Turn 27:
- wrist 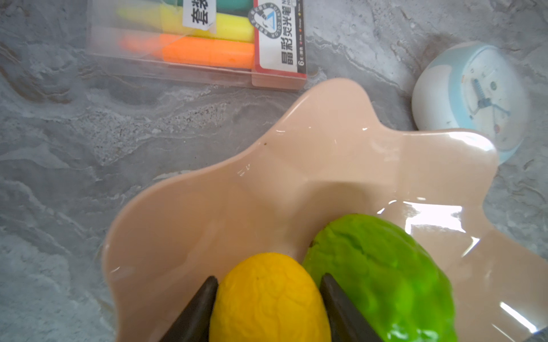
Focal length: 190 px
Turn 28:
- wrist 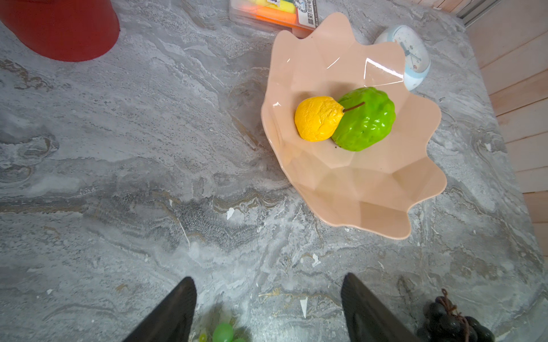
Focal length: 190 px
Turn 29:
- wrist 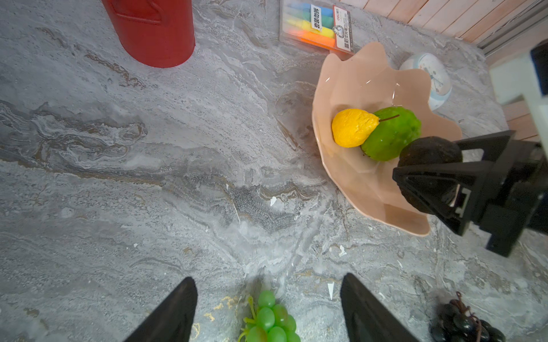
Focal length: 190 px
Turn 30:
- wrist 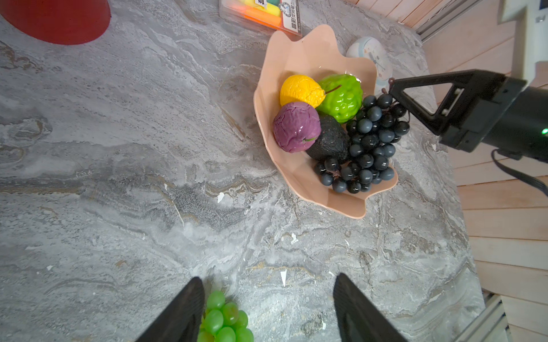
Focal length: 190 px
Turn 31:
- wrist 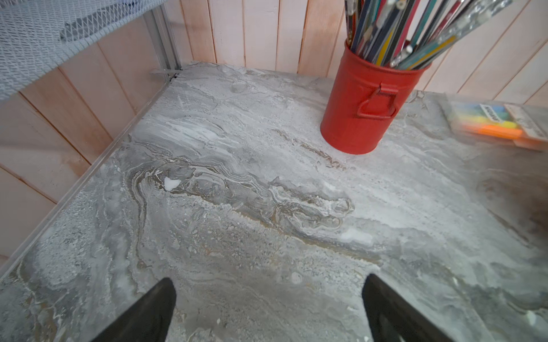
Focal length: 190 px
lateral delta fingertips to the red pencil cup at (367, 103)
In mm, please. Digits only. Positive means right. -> +117
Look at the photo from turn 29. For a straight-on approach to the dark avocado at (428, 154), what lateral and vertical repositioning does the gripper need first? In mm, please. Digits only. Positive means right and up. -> +175, +15
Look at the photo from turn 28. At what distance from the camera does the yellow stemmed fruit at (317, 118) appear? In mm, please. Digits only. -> 217
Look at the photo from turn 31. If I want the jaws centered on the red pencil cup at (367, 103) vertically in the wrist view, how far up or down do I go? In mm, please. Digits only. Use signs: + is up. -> +59
